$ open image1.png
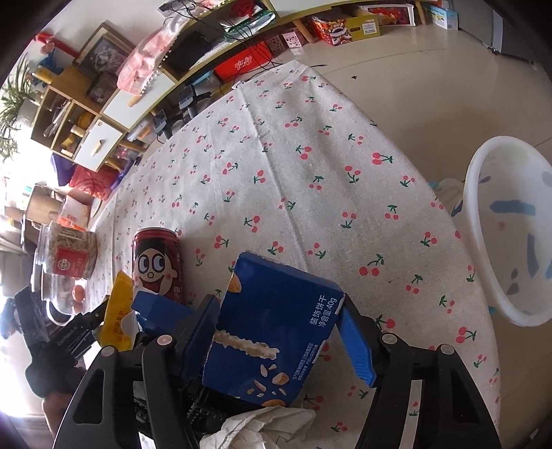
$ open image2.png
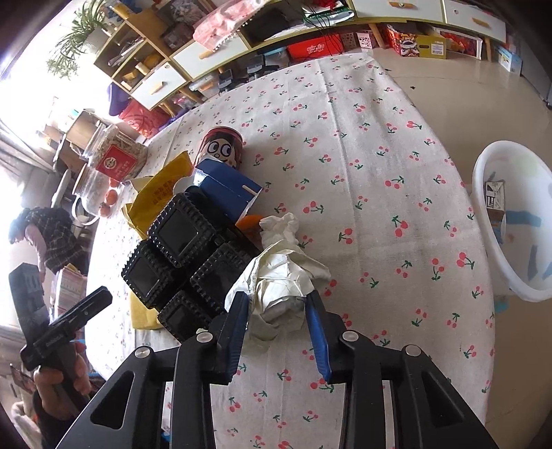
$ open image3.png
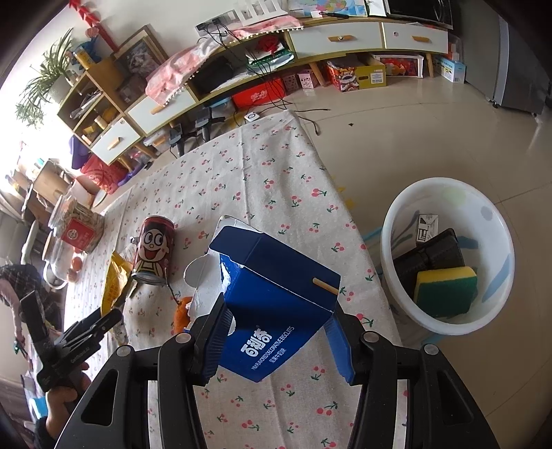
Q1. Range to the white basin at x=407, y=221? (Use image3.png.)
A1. Approx. 10.6 inches

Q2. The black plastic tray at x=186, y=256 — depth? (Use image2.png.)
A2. Approx. 6.0 inches

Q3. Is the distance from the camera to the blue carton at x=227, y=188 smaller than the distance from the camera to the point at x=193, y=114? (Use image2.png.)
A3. Yes

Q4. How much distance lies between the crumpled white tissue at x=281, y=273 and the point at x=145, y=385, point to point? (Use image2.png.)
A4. Approx. 3.4 inches

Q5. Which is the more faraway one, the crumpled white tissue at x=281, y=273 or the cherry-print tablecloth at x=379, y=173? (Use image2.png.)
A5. The cherry-print tablecloth

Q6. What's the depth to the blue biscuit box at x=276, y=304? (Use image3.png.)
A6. Approx. 3.8 inches

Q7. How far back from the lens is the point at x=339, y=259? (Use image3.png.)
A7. Approx. 8.0 inches

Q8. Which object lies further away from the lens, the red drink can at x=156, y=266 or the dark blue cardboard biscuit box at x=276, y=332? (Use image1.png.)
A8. The red drink can

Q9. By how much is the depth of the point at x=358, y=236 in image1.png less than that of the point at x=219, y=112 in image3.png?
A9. 32.5 inches

